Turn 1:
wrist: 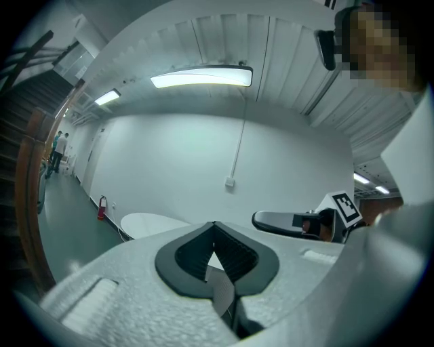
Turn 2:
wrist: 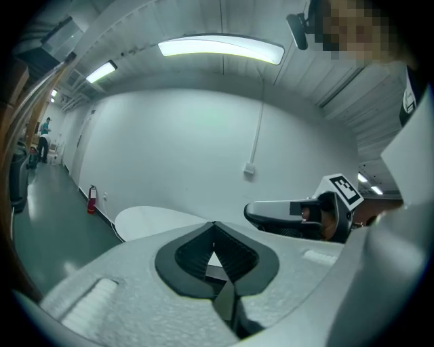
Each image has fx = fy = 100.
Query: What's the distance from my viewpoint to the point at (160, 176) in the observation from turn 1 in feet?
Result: Roughly 4.3 feet
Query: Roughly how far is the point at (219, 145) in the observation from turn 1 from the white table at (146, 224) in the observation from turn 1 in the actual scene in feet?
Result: Roughly 3.9 feet
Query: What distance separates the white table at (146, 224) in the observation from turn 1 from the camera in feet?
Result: Roughly 2.5 feet
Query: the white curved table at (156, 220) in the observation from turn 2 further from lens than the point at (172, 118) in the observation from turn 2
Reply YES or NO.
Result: NO
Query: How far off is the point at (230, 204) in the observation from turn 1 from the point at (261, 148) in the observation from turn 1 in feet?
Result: Roughly 2.6 feet
